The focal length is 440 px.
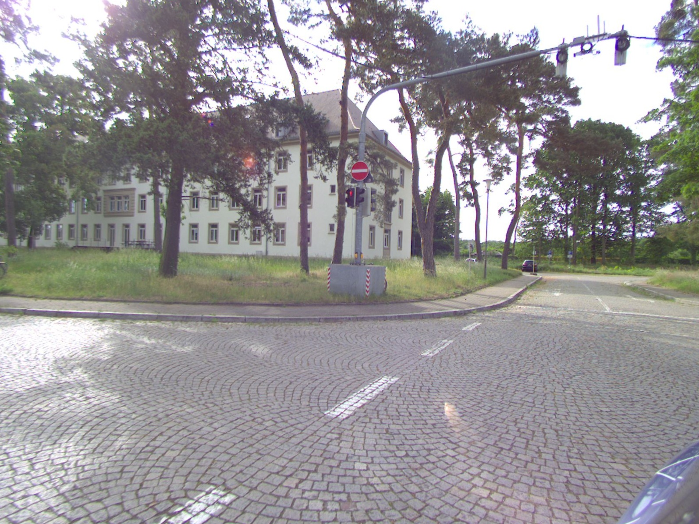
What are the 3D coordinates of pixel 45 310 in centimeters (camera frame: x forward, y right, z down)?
(932, -680, 105)

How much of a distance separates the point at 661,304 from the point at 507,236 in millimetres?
24088

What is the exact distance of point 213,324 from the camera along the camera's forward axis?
28.5 feet

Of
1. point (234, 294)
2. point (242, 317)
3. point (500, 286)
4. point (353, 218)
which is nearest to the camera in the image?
point (242, 317)

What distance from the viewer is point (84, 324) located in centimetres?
797

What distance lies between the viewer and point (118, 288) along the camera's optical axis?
38.5 feet

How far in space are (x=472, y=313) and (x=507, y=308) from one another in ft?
6.24

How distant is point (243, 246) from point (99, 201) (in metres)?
24.9

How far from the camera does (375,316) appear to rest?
10832mm

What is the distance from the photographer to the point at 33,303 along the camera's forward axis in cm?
1002

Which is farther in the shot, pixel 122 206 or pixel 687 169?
pixel 122 206

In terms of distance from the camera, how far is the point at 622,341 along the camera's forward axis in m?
8.11

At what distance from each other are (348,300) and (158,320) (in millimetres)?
5336

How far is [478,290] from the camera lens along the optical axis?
61.1 feet

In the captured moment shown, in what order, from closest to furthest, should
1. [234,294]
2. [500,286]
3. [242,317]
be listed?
1. [242,317]
2. [234,294]
3. [500,286]

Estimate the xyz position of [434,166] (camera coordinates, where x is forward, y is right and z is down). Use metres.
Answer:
(20.13, 3.85, -4.20)

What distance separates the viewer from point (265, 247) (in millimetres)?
43451

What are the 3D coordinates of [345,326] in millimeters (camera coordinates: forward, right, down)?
(9172, -92, 1295)

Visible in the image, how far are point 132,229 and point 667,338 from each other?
5500cm

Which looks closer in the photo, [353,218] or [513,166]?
[353,218]

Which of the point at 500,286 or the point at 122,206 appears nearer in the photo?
the point at 500,286

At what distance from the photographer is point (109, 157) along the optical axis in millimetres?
10122

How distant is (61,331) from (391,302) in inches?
334
